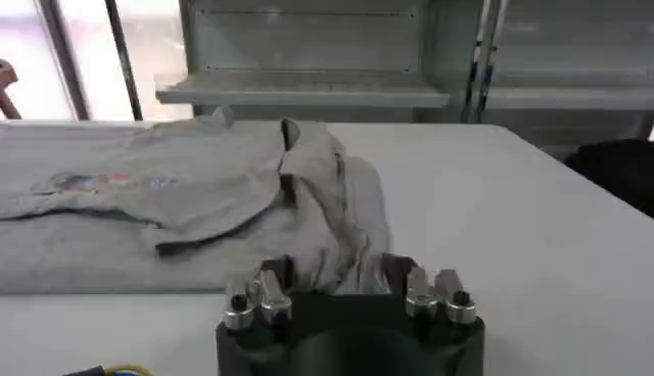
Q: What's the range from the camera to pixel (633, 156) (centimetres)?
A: 113.6 centimetres.
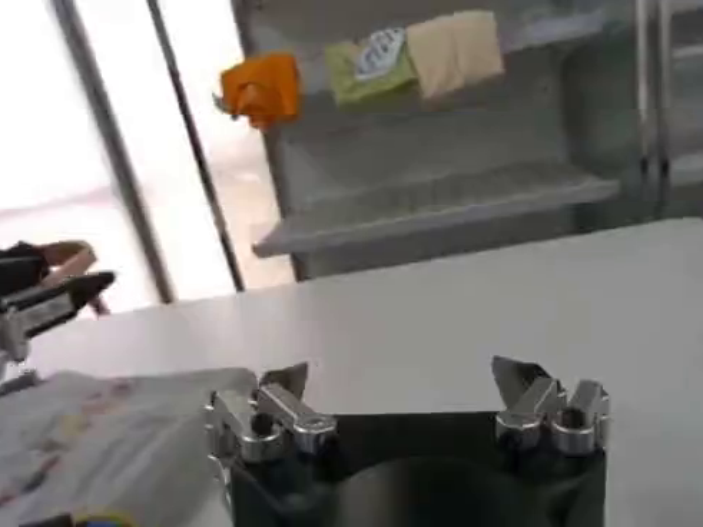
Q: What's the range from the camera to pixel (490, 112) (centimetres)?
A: 139.8 centimetres.
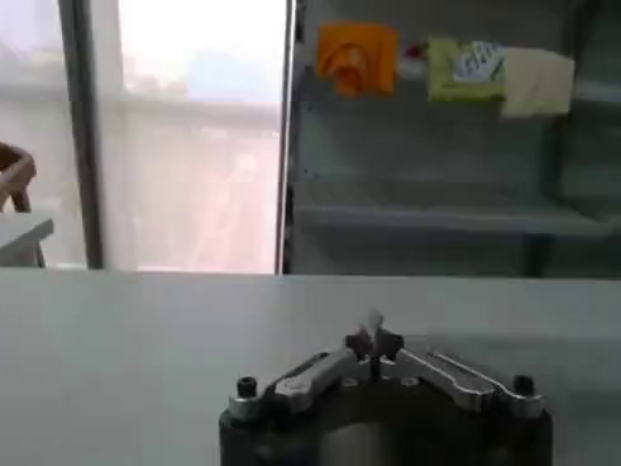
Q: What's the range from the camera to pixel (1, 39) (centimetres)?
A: 146.8 centimetres.
